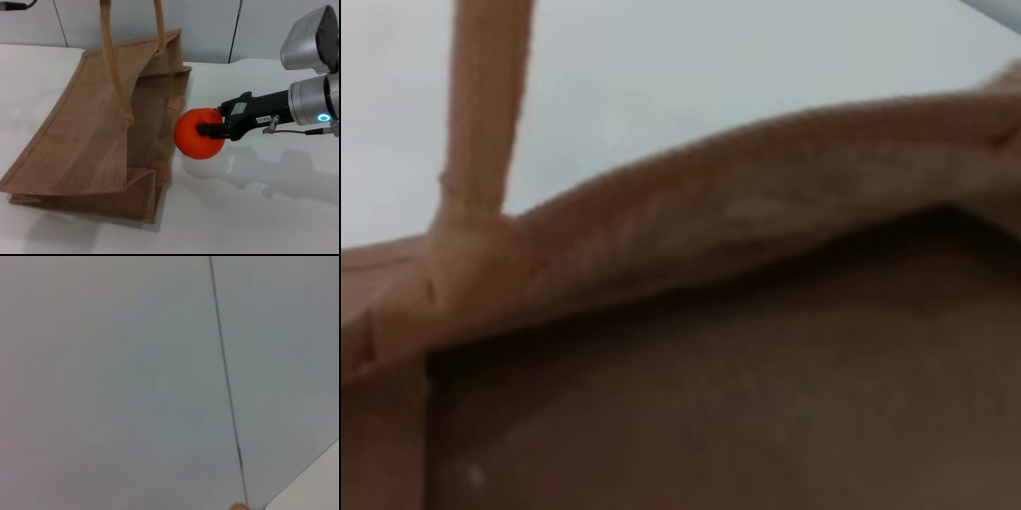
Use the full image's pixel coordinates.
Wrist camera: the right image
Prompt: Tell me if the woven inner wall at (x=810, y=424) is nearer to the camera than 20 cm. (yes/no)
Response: no

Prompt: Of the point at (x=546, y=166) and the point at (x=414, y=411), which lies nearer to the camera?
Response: the point at (x=414, y=411)

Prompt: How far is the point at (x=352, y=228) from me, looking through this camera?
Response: about 51.2 cm

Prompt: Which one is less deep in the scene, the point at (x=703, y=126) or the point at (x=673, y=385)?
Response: the point at (x=673, y=385)

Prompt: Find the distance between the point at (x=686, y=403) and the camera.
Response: about 38.1 cm

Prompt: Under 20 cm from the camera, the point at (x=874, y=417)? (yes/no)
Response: no

